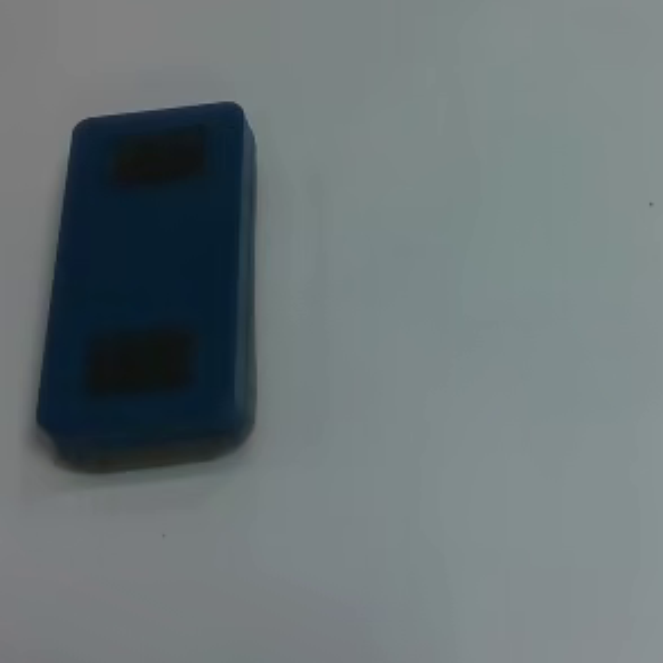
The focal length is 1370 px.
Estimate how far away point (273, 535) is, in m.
0.373
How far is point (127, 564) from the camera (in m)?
0.370
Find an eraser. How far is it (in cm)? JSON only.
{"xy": [152, 280], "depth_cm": 39.8}
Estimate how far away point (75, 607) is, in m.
0.363
